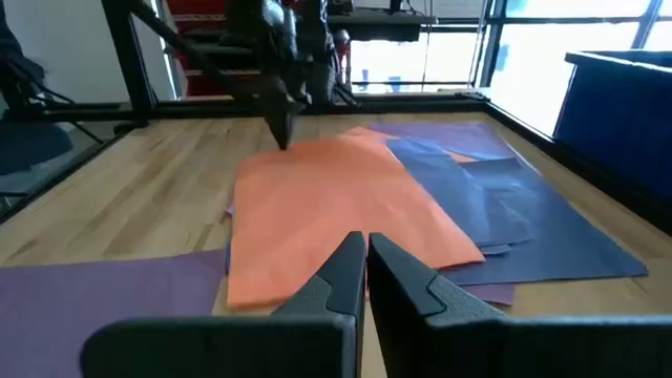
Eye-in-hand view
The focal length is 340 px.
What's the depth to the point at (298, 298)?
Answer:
2.5 inches
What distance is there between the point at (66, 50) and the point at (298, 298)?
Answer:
104.5 inches
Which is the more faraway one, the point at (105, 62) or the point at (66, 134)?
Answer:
the point at (105, 62)
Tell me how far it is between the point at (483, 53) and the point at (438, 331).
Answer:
168.7 inches
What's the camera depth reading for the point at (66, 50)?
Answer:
79.0 inches
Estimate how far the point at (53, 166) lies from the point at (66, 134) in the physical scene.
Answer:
7.5 inches
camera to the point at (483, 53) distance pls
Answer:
146.5 inches
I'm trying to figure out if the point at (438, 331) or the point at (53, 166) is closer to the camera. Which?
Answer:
the point at (438, 331)
